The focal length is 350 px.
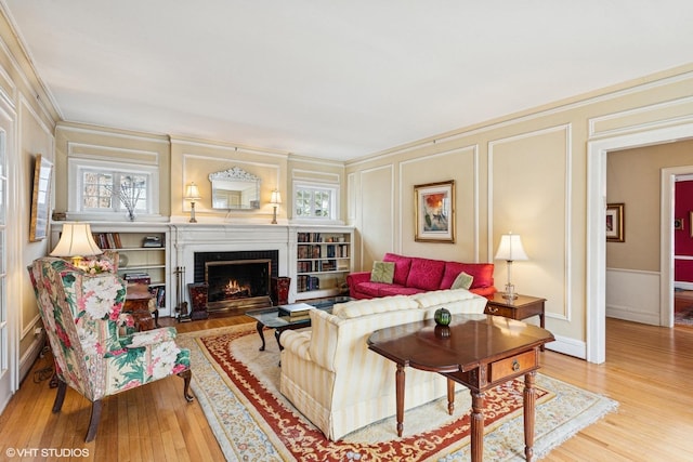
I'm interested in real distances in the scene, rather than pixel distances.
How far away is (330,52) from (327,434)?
2.77 metres

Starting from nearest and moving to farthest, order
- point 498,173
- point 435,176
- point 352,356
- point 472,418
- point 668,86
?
point 472,418 → point 352,356 → point 668,86 → point 498,173 → point 435,176

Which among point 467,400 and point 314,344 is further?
point 467,400

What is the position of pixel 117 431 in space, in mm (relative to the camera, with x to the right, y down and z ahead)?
(-1491, 1304, 2311)

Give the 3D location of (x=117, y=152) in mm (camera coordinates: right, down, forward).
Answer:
(-3281, -1133, 5086)

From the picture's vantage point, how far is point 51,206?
442 centimetres

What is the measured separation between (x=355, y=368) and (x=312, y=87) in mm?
2663

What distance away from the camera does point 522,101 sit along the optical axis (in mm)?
3854

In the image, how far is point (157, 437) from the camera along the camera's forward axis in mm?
2244

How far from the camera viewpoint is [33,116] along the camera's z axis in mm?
3479

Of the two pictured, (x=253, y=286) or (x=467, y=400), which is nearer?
(x=467, y=400)

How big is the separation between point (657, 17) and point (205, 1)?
9.66ft

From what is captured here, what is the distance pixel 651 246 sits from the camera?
5051 mm

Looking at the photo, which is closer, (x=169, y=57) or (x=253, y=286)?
(x=169, y=57)

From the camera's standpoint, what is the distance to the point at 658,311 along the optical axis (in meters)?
4.88

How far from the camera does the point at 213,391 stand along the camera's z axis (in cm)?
286

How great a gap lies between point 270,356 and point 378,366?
5.52 ft

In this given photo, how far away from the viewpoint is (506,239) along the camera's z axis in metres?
3.93

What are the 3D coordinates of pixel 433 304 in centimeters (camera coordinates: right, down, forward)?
(62, 53, 254)

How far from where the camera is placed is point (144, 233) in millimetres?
5242

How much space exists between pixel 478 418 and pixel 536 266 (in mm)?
2808

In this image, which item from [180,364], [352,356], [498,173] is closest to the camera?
[352,356]

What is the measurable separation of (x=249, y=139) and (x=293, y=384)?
4.06 m
